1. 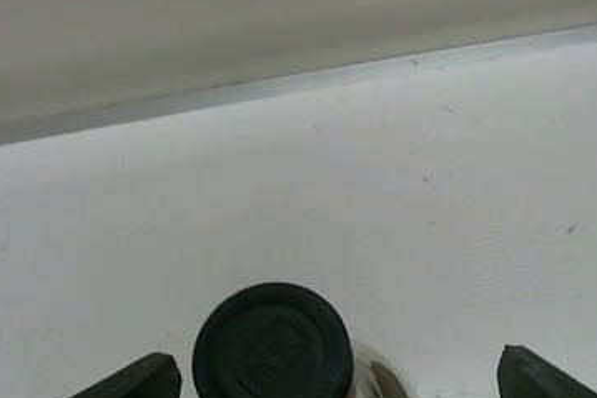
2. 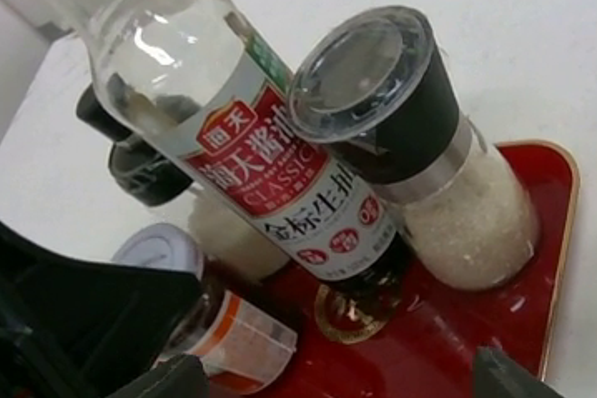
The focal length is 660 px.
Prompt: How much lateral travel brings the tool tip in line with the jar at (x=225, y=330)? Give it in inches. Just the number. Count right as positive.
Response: -2.3

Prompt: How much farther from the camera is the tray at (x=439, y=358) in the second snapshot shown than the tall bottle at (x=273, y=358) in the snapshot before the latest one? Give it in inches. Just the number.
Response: 7.7

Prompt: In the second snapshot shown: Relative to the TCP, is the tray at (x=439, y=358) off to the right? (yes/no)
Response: yes

